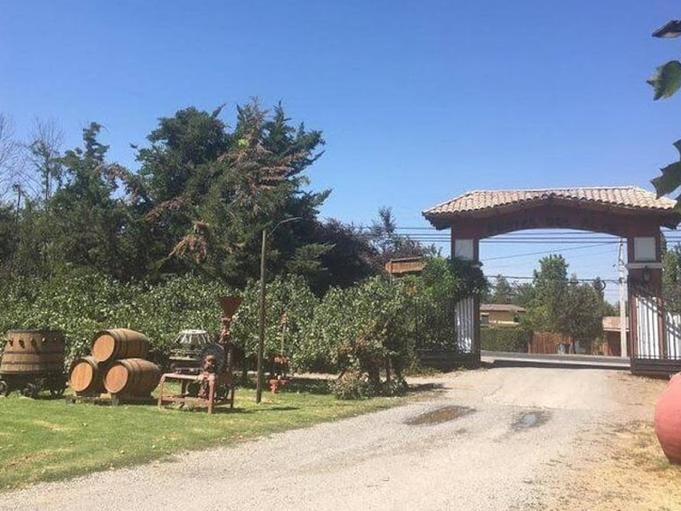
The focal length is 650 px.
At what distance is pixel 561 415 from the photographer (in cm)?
1338

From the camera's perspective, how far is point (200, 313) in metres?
19.0

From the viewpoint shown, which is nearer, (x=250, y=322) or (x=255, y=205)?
(x=250, y=322)

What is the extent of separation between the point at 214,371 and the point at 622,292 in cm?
4116

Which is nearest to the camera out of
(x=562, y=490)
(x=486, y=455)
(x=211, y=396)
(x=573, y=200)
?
(x=562, y=490)

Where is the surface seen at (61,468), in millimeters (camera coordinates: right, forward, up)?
(-3360, 7866, -2565)

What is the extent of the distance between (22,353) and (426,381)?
11.0 meters

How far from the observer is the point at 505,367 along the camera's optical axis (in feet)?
73.9

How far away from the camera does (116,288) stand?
20.5 meters

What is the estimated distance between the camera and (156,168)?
89.9 ft

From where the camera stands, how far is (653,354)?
791 inches

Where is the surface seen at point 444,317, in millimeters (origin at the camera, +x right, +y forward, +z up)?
(3643, 22576, -2154)

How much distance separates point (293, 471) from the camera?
313 inches

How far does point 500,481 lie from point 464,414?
5598 mm

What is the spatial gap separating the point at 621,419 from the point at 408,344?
19.7ft

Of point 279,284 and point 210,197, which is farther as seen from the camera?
point 210,197

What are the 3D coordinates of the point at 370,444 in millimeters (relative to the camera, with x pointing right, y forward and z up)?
(456, 9852, -2883)

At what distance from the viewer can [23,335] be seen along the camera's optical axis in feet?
49.8

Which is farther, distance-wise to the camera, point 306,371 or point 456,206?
point 456,206

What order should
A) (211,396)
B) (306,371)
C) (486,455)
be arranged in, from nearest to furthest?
(486,455), (211,396), (306,371)

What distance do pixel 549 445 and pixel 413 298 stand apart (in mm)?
9296

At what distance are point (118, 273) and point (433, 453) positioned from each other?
19.8 m

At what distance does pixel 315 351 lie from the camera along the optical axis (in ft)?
55.4
